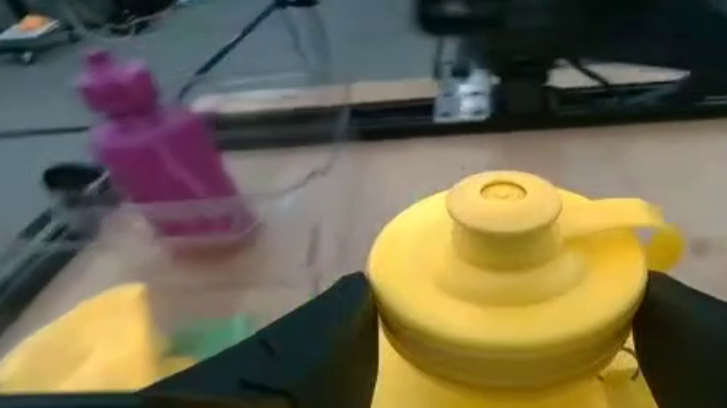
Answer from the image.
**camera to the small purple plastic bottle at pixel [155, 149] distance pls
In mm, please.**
362 mm

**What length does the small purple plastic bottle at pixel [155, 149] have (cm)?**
16.2 cm

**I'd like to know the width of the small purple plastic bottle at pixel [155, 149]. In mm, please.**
81 mm

